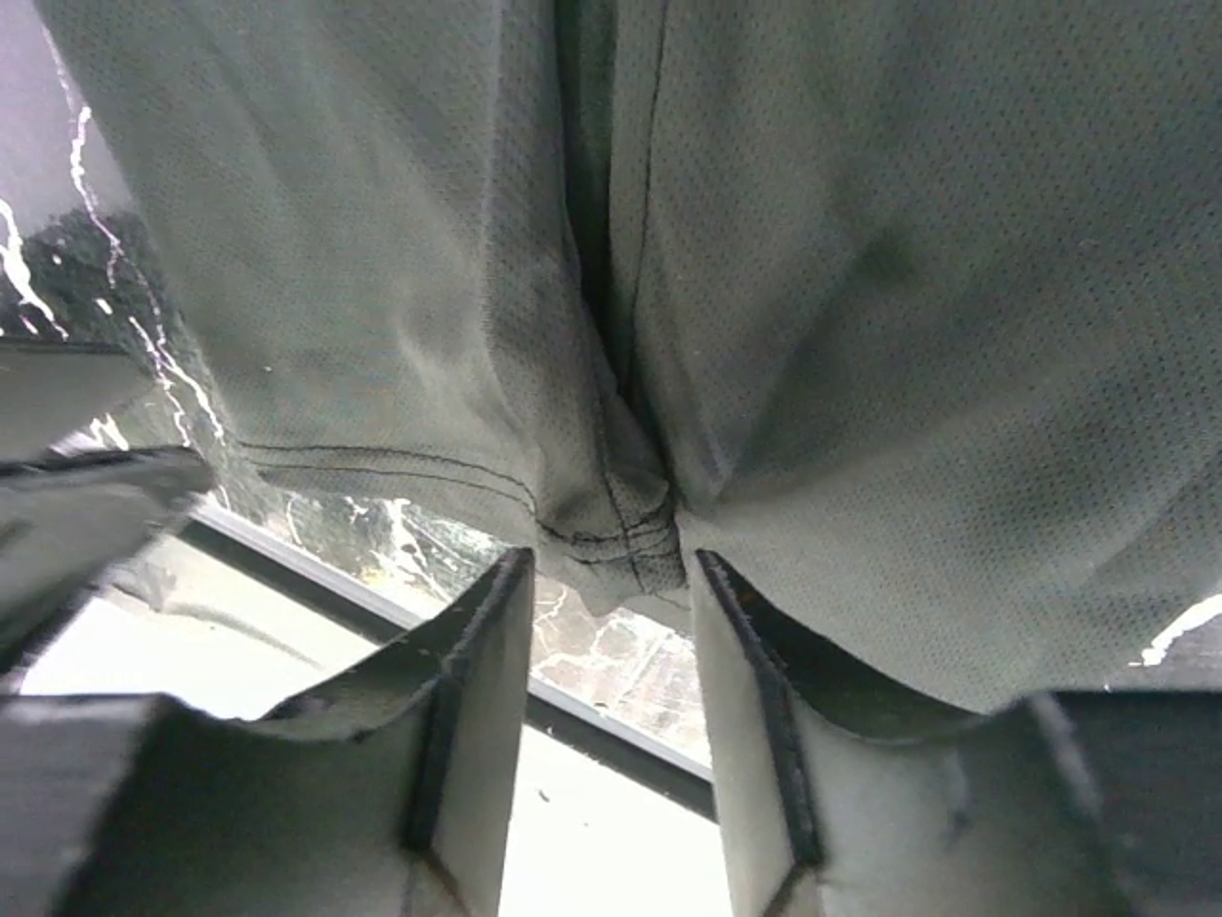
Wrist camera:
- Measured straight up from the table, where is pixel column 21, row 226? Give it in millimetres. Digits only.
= 0
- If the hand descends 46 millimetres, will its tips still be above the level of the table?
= no
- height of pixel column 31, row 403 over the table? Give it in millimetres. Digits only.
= 38
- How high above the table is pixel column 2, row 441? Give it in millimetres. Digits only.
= 47
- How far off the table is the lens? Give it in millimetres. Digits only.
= 112
